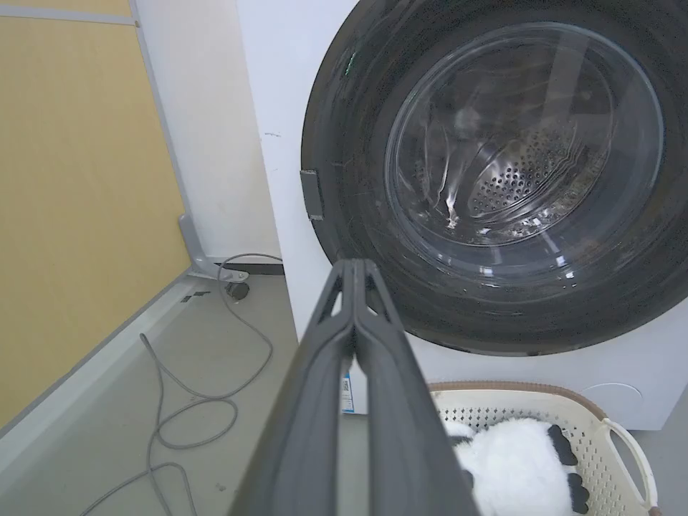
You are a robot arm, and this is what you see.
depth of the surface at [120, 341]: 929 mm
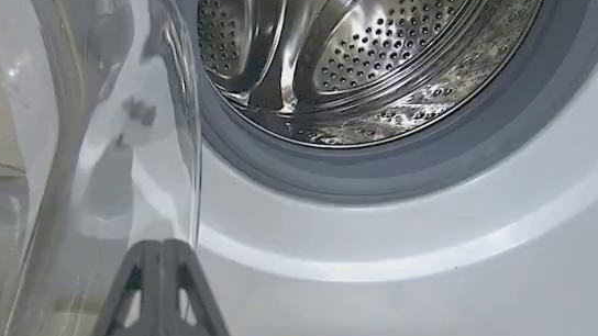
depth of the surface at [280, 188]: 505 mm
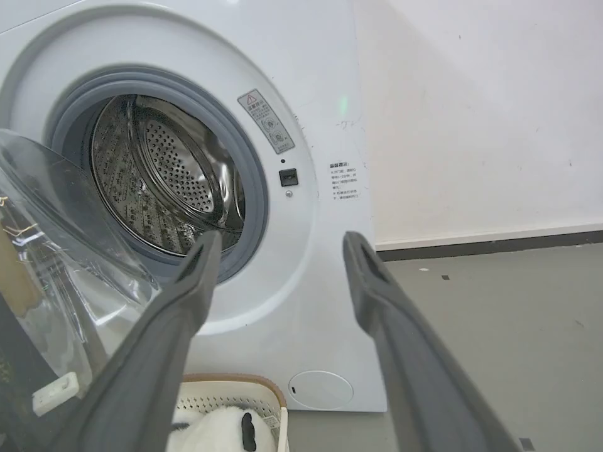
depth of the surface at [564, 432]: 509 mm
